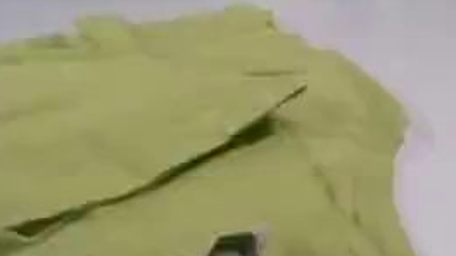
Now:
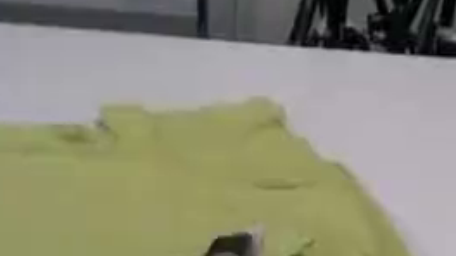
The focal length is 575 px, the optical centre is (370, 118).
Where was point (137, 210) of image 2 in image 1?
[145, 174]
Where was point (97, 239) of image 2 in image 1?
[94, 215]
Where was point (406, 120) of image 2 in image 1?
out of view
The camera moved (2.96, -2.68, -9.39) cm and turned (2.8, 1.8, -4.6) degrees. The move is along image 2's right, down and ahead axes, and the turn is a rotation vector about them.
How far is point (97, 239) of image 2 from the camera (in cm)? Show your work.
Same point in image 1: (94, 215)
Lens distortion: small
Corrected for the turn = (94, 215) rotated by (-2.8, -1.8, 4.6) degrees = (61, 222)
Disparity in x = 61 − 97 = -36 px
Pixels from centre = 61 − 370 = -309 px
Depth = (focal length × move right − pixels from centre × move ahead) / disparity = (575 × 2.96 − (-309) × (-9.39)) / (-36) = (1702 − 2901.51) / (-36) = -1199.51 / (-36) = 33.3 cm
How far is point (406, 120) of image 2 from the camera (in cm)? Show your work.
Same point in image 1: out of view, so can't triangulate
Depth by eye ≈ 55.2 cm
